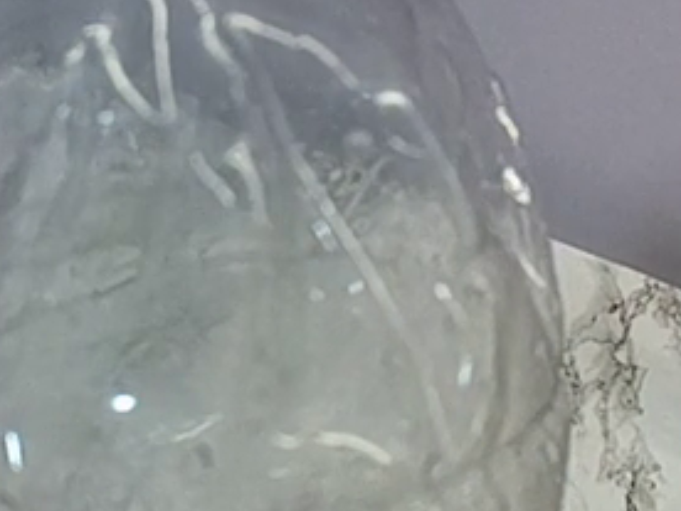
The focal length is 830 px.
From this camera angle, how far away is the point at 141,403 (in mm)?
65

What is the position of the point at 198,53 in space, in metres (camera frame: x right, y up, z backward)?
(-0.012, 0.018, -0.071)

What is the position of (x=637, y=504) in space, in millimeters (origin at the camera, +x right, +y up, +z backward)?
(166, -137, -430)

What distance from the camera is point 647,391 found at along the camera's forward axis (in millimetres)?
510

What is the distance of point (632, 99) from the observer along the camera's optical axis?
62.7cm

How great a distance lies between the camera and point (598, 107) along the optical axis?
640 mm

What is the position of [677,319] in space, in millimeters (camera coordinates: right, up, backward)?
(249, -48, -582)

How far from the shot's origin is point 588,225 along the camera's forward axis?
69.2 cm

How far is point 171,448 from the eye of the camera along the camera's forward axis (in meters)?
0.07

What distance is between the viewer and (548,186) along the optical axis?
2.257ft

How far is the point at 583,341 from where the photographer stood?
1.770 ft

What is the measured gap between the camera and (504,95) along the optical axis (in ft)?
2.19
